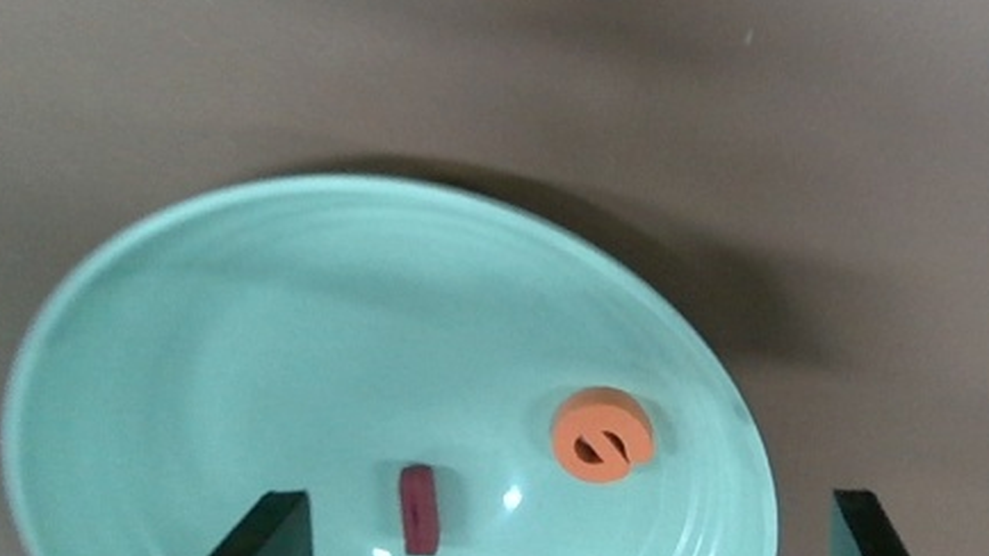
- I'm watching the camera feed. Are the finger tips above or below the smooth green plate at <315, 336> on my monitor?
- The finger tips appear below the smooth green plate at <315, 336> in the shot.
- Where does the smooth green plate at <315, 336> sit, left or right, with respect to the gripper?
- Confirmed: left.
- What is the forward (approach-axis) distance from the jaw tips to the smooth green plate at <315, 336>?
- 0.065 metres more.
